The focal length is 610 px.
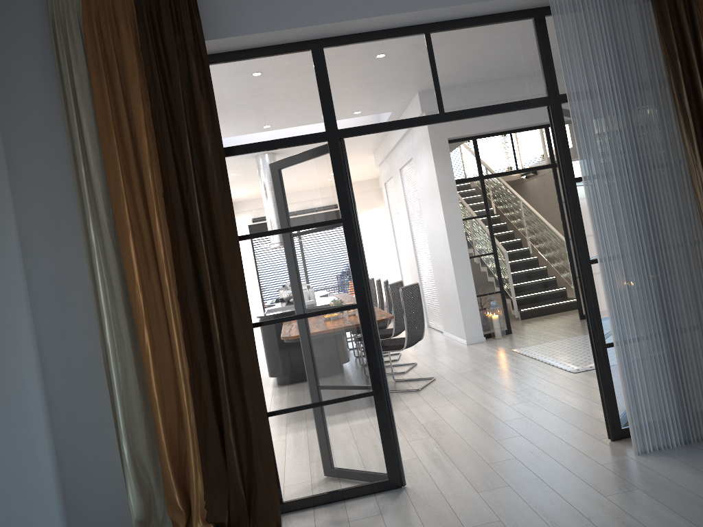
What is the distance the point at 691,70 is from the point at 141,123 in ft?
10.1

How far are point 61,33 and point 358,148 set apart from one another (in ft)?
27.0

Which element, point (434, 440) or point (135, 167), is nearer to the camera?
point (135, 167)

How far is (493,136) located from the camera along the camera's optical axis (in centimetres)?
822

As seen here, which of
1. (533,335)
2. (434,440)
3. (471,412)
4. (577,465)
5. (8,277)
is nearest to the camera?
(8,277)

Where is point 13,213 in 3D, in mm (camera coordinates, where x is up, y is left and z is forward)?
(178, 1780, 3204)

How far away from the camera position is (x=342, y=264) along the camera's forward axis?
11.8 feet

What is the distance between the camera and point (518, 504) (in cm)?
310

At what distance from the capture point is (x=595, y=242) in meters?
3.48

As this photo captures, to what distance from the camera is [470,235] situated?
8156 mm

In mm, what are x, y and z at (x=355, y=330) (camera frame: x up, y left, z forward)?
(-489, -26, 3594)

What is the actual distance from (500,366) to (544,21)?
370 cm

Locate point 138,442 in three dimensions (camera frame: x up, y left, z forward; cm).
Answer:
(-102, 111, 317)

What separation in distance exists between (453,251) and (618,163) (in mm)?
4455

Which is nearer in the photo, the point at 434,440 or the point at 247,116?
the point at 247,116

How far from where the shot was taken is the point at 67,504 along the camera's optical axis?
3.20 metres

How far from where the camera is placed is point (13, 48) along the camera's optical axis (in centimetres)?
325

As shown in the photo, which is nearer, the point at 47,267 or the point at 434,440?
the point at 47,267

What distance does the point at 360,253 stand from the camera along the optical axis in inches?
141

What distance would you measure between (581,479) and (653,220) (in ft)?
4.94

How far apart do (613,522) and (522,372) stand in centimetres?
318

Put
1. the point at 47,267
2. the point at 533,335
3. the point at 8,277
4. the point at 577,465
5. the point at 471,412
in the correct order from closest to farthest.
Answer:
the point at 8,277 < the point at 47,267 < the point at 577,465 < the point at 471,412 < the point at 533,335

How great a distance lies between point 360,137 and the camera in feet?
33.6
